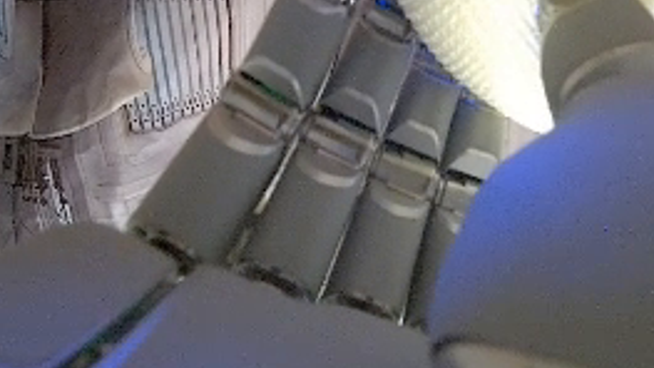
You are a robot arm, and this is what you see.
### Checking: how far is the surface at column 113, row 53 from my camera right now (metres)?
It's roughly 0.685 meters from the lens.

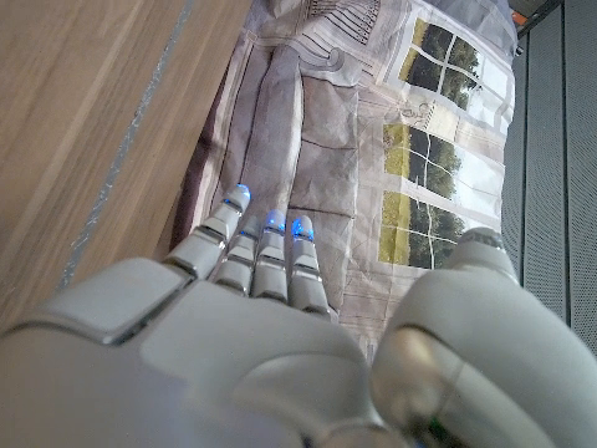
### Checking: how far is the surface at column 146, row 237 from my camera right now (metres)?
It's roughly 0.441 meters from the lens.

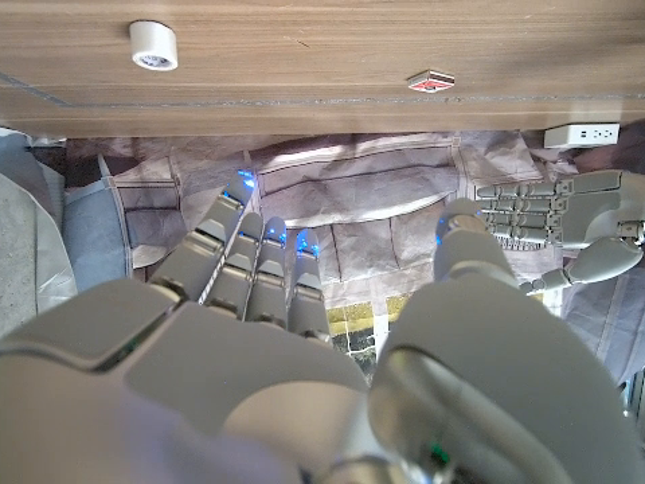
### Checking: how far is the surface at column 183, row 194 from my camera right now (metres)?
It's roughly 0.718 meters from the lens.

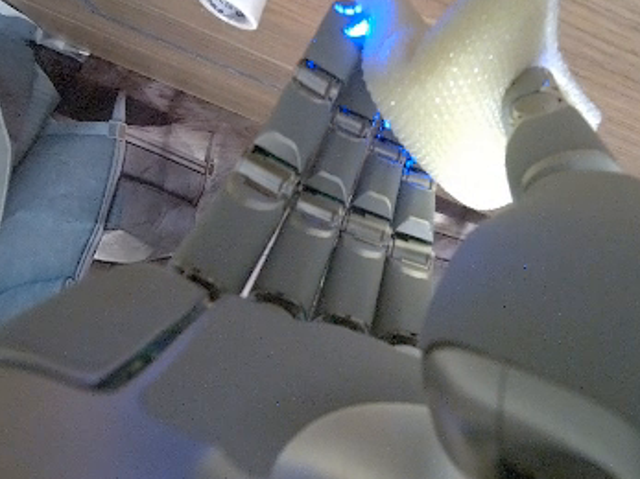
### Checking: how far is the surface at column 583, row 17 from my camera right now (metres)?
It's roughly 0.176 meters from the lens.

